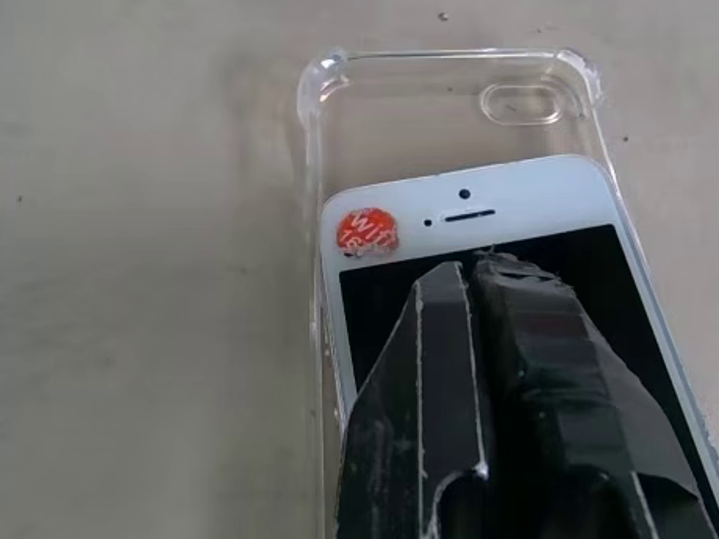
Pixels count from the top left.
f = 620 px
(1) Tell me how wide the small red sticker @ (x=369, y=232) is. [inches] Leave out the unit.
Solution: 0.4
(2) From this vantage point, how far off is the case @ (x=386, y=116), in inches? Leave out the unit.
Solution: 4.9
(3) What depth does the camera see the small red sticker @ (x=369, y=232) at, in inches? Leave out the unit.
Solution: 4.4
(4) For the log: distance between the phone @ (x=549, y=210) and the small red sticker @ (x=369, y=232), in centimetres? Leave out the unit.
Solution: 3.3
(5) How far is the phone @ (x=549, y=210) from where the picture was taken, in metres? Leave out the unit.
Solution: 0.114
